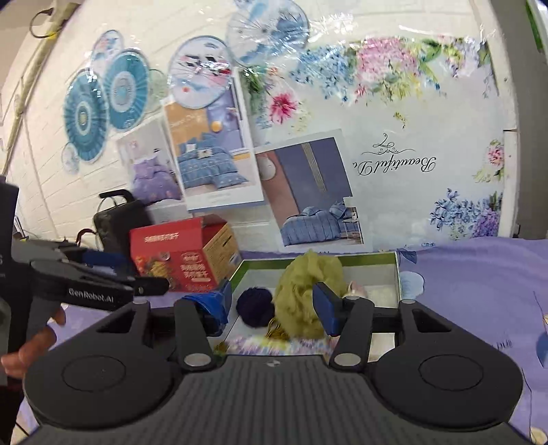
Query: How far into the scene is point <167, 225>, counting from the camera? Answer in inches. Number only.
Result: 20.1
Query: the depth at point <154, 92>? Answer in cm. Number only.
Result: 49.5
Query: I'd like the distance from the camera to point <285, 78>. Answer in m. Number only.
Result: 0.402
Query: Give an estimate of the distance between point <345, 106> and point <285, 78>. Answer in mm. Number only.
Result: 118
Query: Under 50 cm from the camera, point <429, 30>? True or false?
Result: true
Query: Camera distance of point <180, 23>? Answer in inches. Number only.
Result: 16.0
